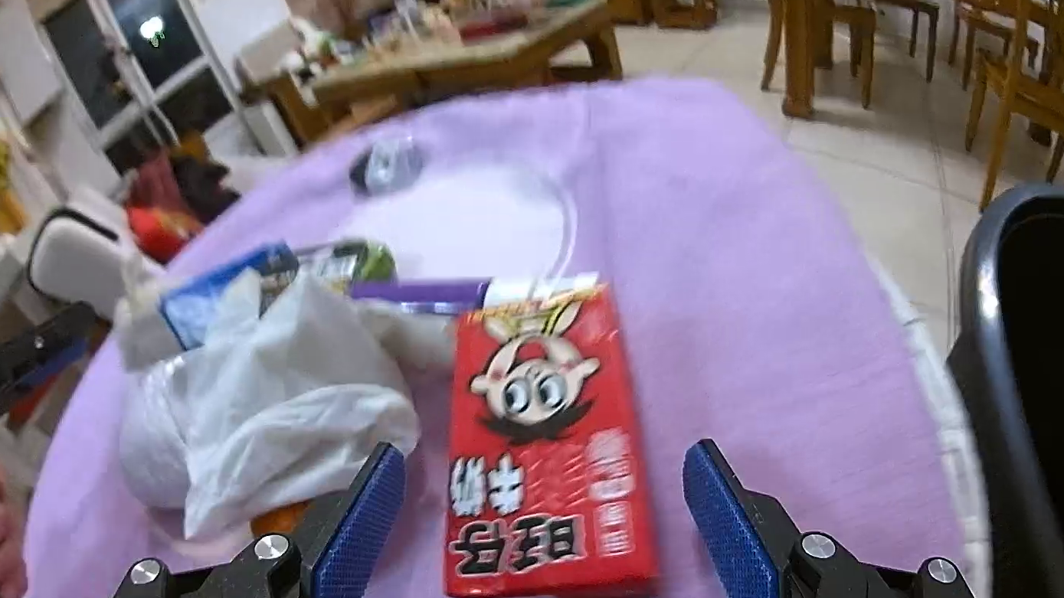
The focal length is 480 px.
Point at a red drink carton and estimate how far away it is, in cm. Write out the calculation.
Pixel: (548, 444)
Edges: (449, 448), (640, 434)
Span in the image = sqrt((640 - 449)^2 + (448 - 434)^2) = 192 px
Actual span ≈ 4.8 cm
Depth = focal length * actual span / span in the image = 480 * 4.8 / 192 = 12.0 cm
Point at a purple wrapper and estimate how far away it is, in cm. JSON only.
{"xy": [422, 289], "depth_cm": 17.3}
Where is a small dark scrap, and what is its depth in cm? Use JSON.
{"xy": [387, 165], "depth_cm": 29.1}
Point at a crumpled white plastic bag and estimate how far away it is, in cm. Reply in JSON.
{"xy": [284, 383], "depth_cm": 12.9}
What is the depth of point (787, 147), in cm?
20.1
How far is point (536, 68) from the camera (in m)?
1.486
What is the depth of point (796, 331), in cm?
14.3
